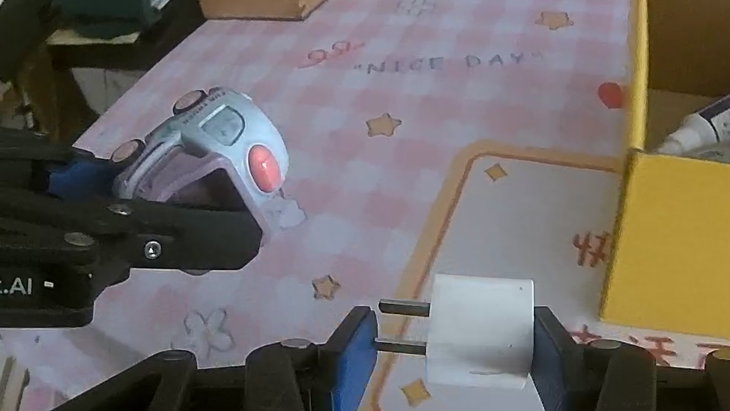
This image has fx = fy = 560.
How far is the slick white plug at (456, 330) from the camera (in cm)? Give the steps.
Real size ~ 2.7 cm
Edges: (454, 385), (458, 276)
Apparent size = sqrt((458 - 454)**2 + (385 - 276)**2) = 109 px
Depth = focal length * real size / apparent size = 560 * 2.7 / 109 = 13.9 cm
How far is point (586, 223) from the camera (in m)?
0.327
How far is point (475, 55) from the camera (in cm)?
46.6
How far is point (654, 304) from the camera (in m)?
0.254
